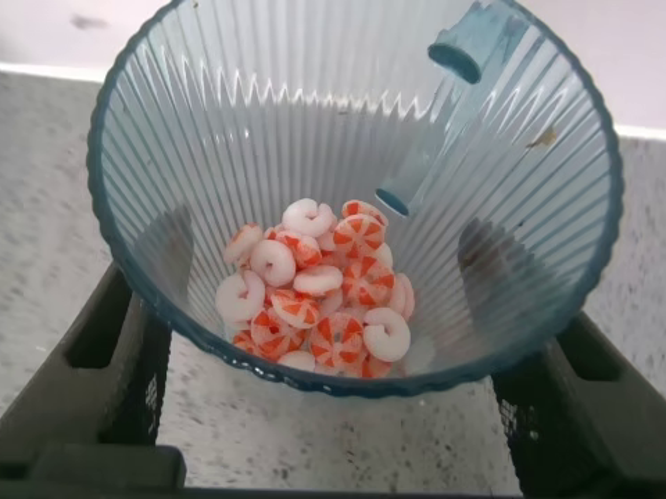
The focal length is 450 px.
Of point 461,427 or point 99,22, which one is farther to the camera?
point 99,22

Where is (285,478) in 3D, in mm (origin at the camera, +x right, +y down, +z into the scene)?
(-20, 97, 187)

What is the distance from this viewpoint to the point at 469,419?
0.208 metres

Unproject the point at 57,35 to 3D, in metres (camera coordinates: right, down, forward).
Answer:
(-0.156, -0.122, 0.240)

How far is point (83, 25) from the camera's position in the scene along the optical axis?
235 mm

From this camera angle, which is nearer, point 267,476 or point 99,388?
point 99,388

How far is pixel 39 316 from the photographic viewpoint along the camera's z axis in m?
0.202

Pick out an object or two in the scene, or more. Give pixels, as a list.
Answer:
- solid (318, 300)
- cup (261, 112)

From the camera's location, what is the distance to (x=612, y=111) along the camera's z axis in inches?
11.10

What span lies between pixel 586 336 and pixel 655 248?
0.210 meters

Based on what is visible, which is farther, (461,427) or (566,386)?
(461,427)

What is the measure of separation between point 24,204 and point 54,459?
21.7 cm

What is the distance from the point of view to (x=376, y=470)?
19.4 cm

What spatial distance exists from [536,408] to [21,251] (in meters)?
0.235

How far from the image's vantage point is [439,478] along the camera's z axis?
0.642ft

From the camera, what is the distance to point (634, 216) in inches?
10.45

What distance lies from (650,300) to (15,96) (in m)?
0.371

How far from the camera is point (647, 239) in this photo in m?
0.260
